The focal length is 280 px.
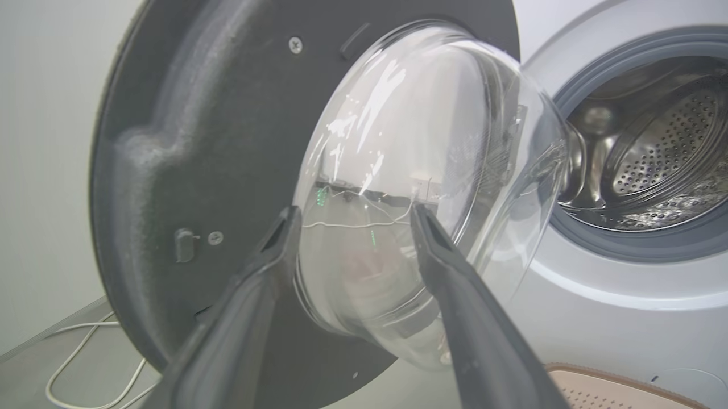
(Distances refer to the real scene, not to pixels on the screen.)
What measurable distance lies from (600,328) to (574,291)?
0.297 feet

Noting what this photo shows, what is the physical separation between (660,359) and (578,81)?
508mm

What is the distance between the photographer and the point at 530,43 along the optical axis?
38.0 cm

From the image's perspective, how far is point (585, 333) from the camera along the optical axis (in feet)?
1.662

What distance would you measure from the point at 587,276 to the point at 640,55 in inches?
13.92

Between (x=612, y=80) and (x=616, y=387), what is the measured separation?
476mm

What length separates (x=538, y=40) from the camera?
376 millimetres

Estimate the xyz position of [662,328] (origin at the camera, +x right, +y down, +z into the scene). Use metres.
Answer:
(0.502, 0.221, 0.436)

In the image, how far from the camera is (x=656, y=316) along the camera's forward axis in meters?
0.435

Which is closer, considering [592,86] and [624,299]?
[592,86]

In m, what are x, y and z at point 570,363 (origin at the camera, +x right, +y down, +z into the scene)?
(0.416, 0.336, 0.539)

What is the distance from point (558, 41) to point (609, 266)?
374 mm

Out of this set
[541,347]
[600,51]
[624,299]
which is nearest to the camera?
[600,51]

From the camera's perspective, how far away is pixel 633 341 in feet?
1.534

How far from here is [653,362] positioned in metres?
0.464

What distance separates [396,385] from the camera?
57.9 centimetres

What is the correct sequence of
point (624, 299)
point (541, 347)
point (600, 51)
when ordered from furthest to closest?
point (541, 347) > point (624, 299) > point (600, 51)

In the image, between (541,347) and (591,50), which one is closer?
(591,50)

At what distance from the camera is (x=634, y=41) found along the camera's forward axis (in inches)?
13.40

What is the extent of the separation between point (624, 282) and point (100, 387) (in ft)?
3.499

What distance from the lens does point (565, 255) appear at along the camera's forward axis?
484mm

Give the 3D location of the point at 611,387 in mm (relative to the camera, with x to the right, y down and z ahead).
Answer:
(401, 310, 424)
